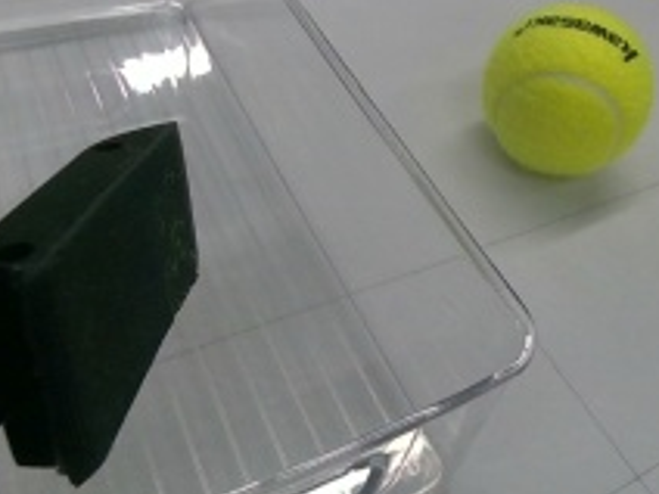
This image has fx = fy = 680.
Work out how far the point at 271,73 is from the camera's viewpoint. Roughly 9.5 inches from the viewpoint.
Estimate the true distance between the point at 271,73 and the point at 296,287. The distance is about 3.0 inches.
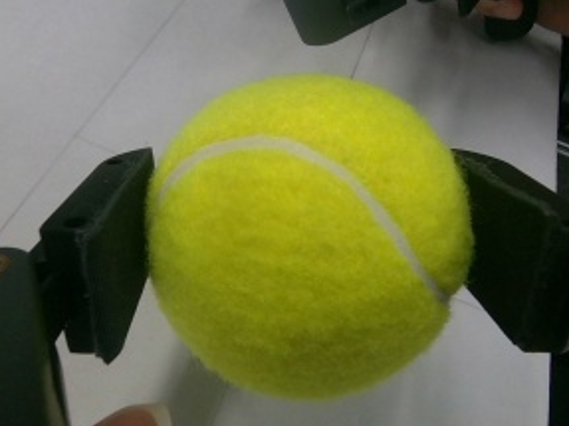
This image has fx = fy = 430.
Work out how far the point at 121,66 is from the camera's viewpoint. Roughly 7.5 inches from the viewpoint.
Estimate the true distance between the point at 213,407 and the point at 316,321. The distance is about 2.9 inches.
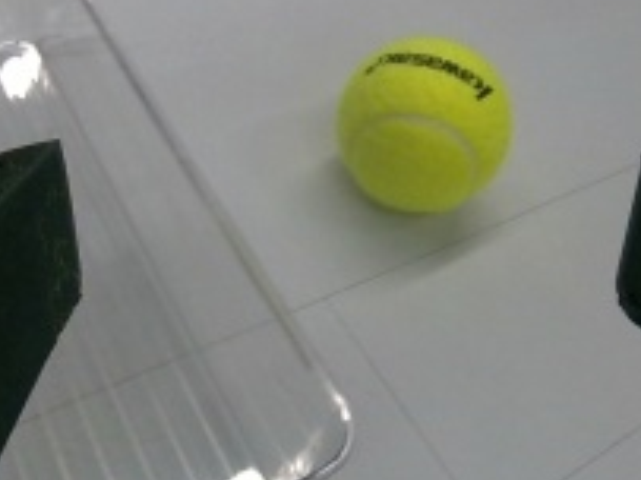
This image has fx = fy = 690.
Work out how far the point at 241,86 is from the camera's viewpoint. Roughly 12.3 inches from the viewpoint.
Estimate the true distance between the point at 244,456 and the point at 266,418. The distance is about 0.5 inches.
